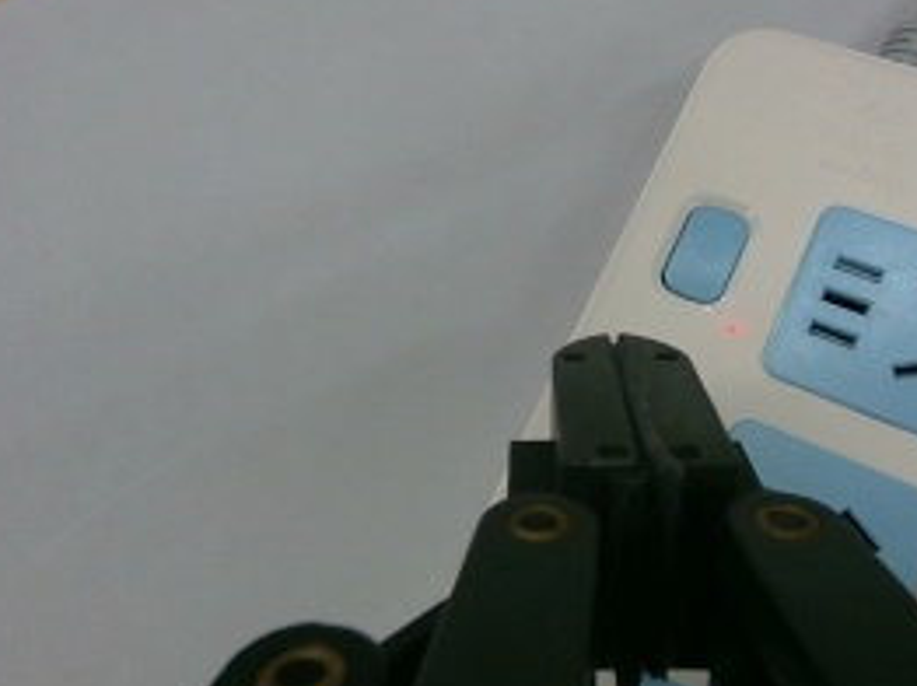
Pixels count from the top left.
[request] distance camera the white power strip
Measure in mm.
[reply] 131 mm or so.
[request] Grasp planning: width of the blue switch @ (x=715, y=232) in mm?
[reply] Best guess: 11 mm.
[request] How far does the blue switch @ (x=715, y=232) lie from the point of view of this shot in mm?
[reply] It's about 136 mm away.
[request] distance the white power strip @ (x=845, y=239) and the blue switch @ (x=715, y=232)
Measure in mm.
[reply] roughly 22 mm
